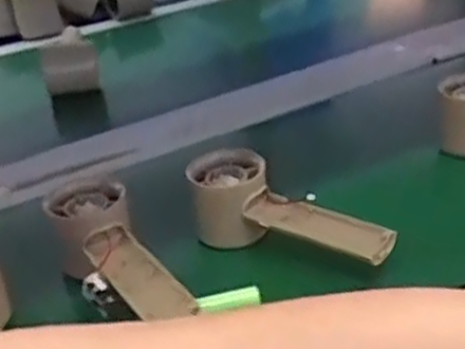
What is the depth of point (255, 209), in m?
0.519
